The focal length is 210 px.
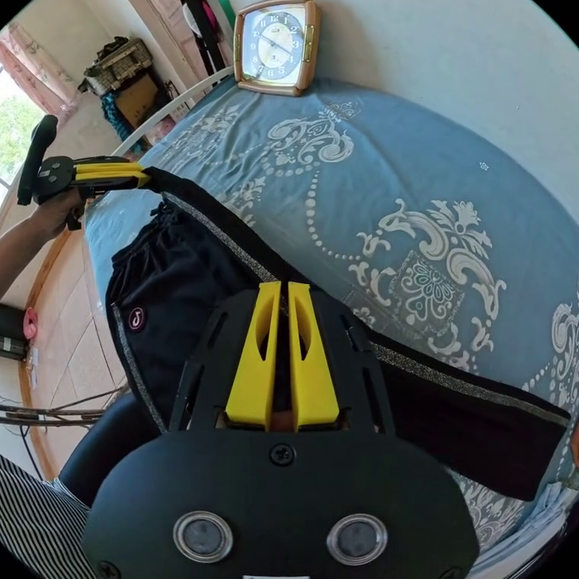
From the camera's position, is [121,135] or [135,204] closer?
[135,204]

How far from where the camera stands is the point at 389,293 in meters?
0.337

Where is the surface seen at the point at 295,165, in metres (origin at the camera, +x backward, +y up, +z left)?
(-0.470, 0.298, -0.016)

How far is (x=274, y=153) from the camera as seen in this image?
0.501 meters

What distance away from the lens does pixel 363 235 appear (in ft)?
1.241

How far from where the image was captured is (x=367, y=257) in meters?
0.363

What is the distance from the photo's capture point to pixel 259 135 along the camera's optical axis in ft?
1.786

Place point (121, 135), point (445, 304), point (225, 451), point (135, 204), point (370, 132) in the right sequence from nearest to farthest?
point (225, 451) → point (445, 304) → point (370, 132) → point (135, 204) → point (121, 135)

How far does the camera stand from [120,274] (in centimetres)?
46.3

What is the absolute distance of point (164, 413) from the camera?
33.4 cm

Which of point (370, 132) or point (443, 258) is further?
point (370, 132)

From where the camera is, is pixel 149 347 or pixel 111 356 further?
pixel 111 356

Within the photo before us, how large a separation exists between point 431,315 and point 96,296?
2207mm

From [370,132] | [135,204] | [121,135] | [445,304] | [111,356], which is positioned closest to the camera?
[445,304]

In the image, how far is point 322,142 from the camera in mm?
475

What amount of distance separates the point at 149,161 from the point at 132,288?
606mm

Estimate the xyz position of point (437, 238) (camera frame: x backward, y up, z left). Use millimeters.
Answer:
(-340, 93, -276)

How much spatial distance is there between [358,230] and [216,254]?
279mm

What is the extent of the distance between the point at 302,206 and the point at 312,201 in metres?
0.023

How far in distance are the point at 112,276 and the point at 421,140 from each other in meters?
0.894

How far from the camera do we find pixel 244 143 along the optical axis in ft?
1.790

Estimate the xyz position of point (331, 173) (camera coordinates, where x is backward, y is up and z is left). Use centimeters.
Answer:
(-43.7, 25.9, -9.7)

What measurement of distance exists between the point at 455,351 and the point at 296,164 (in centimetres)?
50.9
